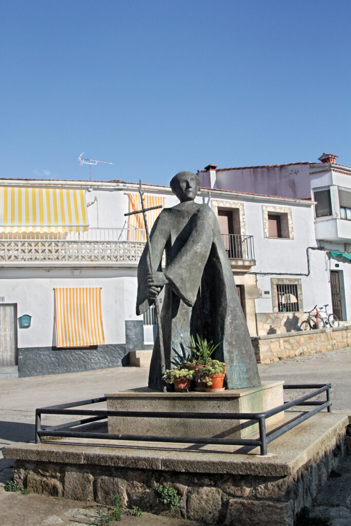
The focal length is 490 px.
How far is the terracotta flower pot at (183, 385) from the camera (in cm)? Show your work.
Endpoints: (173, 384), (190, 384)
Physical size ≈ 13.8 cm
Size in pixels = 190 - 173 = 17 px
Depth = focal length · physical size / size in pixels = 490 · 13.8 / 17 = 397.8 cm
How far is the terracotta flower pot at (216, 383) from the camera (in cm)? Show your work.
Endpoints: (219, 372), (219, 391)
Physical size ≈ 14.8 cm
Size in pixels = 391 - 372 = 19 px
Depth = focal length · physical size / size in pixels = 490 · 14.8 / 19 = 381.7 cm
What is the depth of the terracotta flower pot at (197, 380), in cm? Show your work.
Endpoints: (195, 365), (198, 391)
Physical size ≈ 21.4 cm
Size in pixels = √((198 - 195)² + (391 - 365)²) = 26 px
Depth = focal length · physical size / size in pixels = 490 · 21.4 / 26 = 403.3 cm
